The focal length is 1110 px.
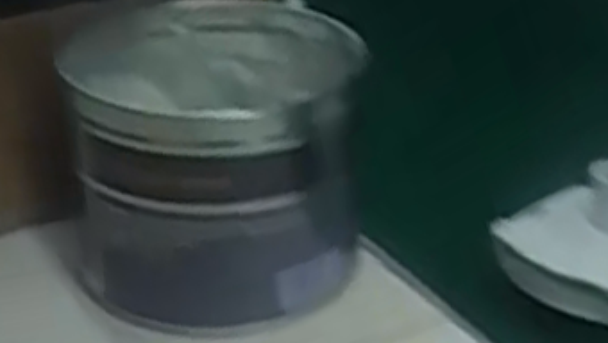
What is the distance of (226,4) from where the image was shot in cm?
52.4

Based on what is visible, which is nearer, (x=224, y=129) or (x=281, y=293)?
(x=224, y=129)

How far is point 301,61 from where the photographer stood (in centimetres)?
52.3

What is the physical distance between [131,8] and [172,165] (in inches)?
4.75

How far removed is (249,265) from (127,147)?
73 millimetres

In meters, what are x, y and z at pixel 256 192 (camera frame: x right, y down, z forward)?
(-0.019, 0.008, 0.435)

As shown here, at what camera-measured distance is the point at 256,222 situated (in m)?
0.442

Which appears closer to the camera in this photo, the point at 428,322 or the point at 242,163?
the point at 242,163

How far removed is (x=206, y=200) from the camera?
1.409 ft

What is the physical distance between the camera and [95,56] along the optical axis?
1.724ft

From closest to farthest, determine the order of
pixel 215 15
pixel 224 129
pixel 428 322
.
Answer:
1. pixel 224 129
2. pixel 428 322
3. pixel 215 15

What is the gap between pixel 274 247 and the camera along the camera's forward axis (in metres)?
0.458

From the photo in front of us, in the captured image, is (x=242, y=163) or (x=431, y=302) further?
(x=431, y=302)

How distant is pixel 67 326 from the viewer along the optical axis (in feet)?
1.510

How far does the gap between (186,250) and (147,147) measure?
0.044 meters

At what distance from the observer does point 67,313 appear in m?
0.468

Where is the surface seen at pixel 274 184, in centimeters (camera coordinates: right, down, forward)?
(-1.2, 0.5, 43.9)

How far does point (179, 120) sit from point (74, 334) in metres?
0.105

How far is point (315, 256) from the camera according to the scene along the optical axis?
1.559 feet

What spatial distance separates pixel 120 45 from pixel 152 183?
0.126 m

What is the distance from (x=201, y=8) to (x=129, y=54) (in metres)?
0.042

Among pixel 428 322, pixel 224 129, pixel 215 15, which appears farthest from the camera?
pixel 215 15

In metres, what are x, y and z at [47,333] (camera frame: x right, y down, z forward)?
(-0.105, 0.066, 0.457)
